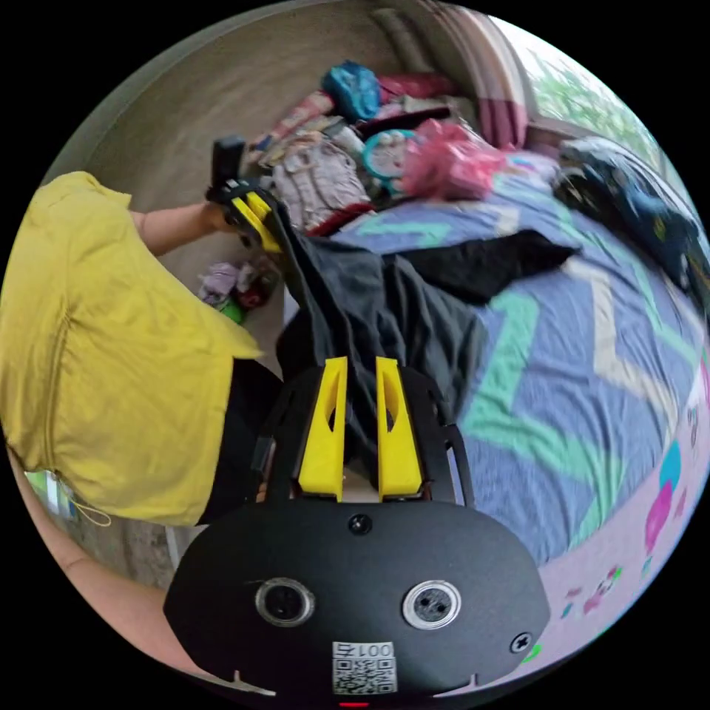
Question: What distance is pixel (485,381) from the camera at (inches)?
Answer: 10.4 inches

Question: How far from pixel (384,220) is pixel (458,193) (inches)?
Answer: 10.7 inches

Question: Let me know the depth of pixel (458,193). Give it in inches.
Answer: 19.6 inches

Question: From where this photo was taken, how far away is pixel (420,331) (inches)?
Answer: 11.2 inches

